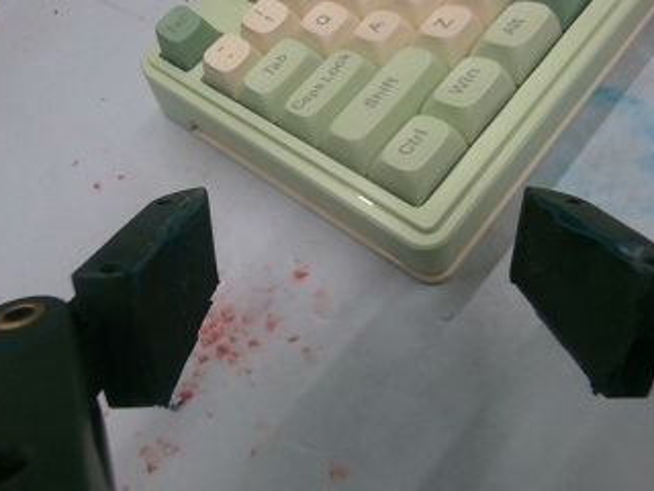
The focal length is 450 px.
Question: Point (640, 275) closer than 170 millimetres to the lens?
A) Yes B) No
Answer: A)

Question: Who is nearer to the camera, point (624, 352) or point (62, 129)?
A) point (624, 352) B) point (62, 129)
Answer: A)

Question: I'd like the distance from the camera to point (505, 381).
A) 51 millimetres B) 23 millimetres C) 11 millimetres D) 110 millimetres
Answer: D)

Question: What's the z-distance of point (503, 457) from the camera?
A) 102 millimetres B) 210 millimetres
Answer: A)

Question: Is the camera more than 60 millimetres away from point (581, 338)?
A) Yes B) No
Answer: A)

